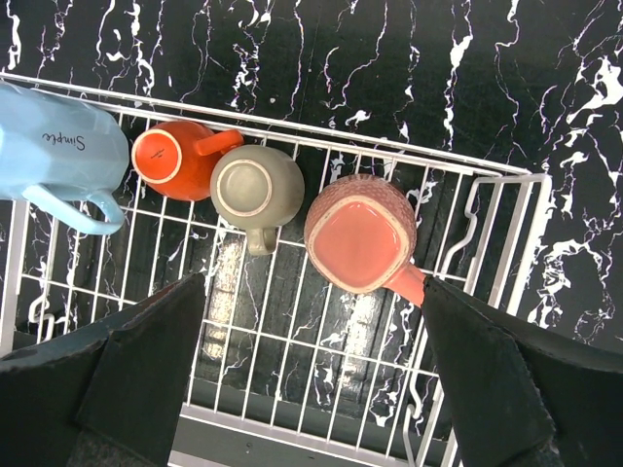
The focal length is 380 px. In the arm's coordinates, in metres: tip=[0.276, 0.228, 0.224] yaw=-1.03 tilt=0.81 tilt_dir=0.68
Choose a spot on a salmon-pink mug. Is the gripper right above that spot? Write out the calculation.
Salmon-pink mug: pixel (360, 223)
Going straight down, the gripper lands at: (329, 265)
Gap right in the image ≈ 0.018 m
Gap up in the image ≈ 0.023 m
Image right, in the arm's axes = (cos(yaw), sin(yaw)) = (cos(-1.03), sin(-1.03)) = (0.515, -0.857)
Image up, in the arm's axes = (-sin(yaw), cos(yaw)) = (0.857, 0.515)
Move = gap right * image right + gap up * image up = 0.018 * (0.515, -0.857) + 0.023 * (0.857, 0.515) = (0.029, -0.004) m
Target = tip + move = (0.276, 0.228) + (0.029, -0.004) = (0.305, 0.224) m
Distance to move = sqrt(0.029^2 + (-0.004)^2) = 0.029 m
Lined up (within 0.02 m)? 0.029 >= 0.02, so no
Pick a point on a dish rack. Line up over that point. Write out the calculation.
Dish rack: pixel (455, 219)
Going straight down, the gripper lands at: (329, 265)
Gap right in the image ≈ 0.097 m
Gap up in the image ≈ 0.021 m
Image right, in the arm's axes = (cos(yaw), sin(yaw)) = (cos(-1.03), sin(-1.03)) = (0.515, -0.857)
Image up, in the arm's axes = (-sin(yaw), cos(yaw)) = (0.857, 0.515)
Move = gap right * image right + gap up * image up = 0.097 * (0.515, -0.857) + 0.021 * (0.857, 0.515) = (0.068, -0.072) m
Target = tip + move = (0.276, 0.228) + (0.068, -0.072) = (0.344, 0.156) m
Distance to move = sqrt(0.068^2 + (-0.072)^2) = 0.099 m
Lined up to begin with (within 0.02 m)? 0.099 >= 0.02, so no
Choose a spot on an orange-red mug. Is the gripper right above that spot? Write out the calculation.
Orange-red mug: pixel (176, 155)
Going straight down, the gripper lands at: (329, 265)
Gap right in the image ≈ -0.111 m
Gap up in the image ≈ 0.070 m
Image right, in the arm's axes = (cos(yaw), sin(yaw)) = (cos(-1.03), sin(-1.03)) = (0.515, -0.857)
Image up, in the arm's axes = (-sin(yaw), cos(yaw)) = (0.857, 0.515)
Move = gap right * image right + gap up * image up = -0.111 * (0.515, -0.857) + 0.070 * (0.857, 0.515) = (0.003, 0.131) m
Target = tip + move = (0.276, 0.228) + (0.003, 0.131) = (0.279, 0.359) m
Distance to move = sqrt(0.003^2 + 0.131^2) = 0.131 m
Lined up (within 0.02 m)? 0.131 >= 0.02, so no
